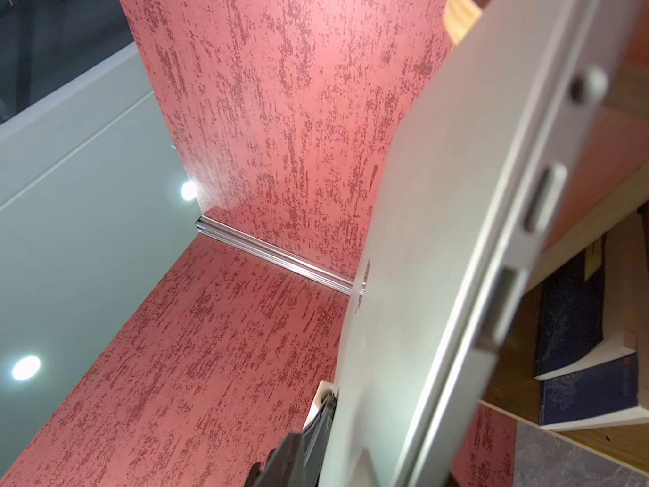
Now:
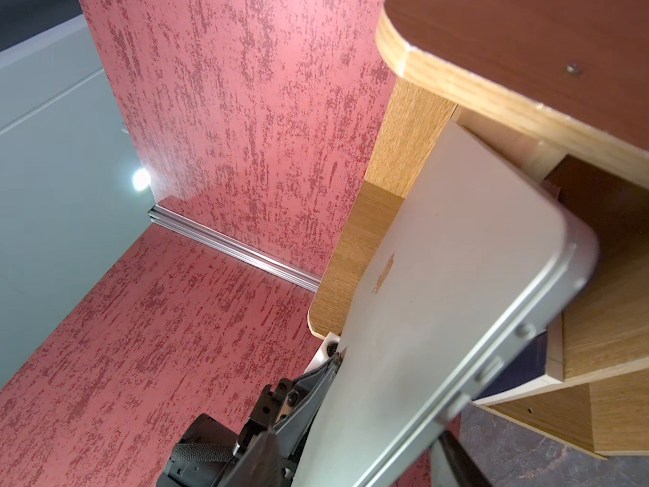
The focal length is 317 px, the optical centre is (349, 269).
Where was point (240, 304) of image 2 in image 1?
[282, 310]
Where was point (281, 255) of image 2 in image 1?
[321, 261]
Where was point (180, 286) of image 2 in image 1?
[226, 293]
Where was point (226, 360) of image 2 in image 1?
[270, 367]
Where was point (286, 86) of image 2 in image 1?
[325, 91]
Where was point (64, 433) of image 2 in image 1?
[124, 436]
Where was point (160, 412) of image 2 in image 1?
[209, 417]
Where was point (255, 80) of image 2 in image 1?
[294, 87]
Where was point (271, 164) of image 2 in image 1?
[310, 170]
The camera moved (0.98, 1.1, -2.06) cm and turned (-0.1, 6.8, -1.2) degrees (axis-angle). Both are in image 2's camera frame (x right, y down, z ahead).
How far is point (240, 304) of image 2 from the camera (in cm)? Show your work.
Same point in image 1: (282, 310)
Lens distortion: small
With the camera's turn undone = (282, 310) rotated by (0.1, -6.8, 1.2) degrees = (241, 309)
Parallax in y = 309 − 304 = 5 px, too small to triangulate
Depth by eye ≈ 83.2 cm
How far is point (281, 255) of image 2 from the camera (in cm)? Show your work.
Same point in image 1: (321, 261)
Lens distortion: small
With the camera's turn undone = (321, 261) rotated by (0.1, -6.8, 1.2) degrees = (283, 259)
Parallax in y = 259 − 255 = 4 px, too small to triangulate
Depth by eye ≈ 87.2 cm
